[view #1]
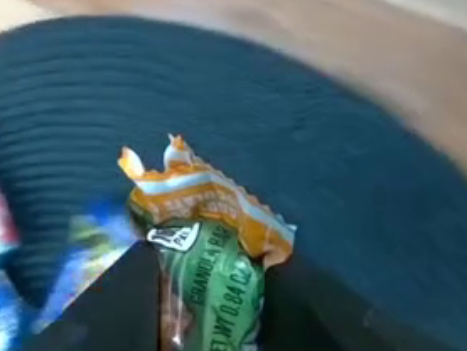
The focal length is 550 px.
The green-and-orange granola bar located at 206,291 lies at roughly 9.1 cm from the camera.
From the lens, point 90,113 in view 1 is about 20.1 cm away.
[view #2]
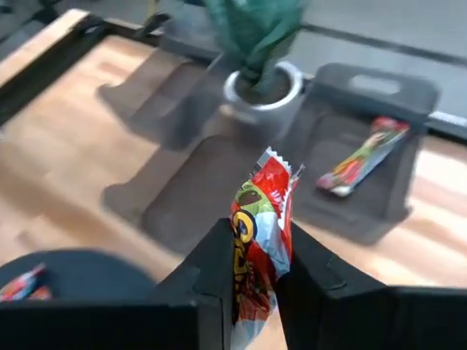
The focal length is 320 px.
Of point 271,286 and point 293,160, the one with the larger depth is point 293,160.
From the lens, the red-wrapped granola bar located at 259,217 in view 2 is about 8.7 cm away.
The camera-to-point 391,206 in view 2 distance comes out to 37.7 cm.
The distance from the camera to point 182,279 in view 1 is 9.3 cm.
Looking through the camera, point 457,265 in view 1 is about 16.1 cm away.
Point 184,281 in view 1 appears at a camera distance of 9.2 cm.
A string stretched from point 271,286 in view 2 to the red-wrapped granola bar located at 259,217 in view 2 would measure 2.0 cm.
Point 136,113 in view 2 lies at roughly 50.4 cm from the camera.
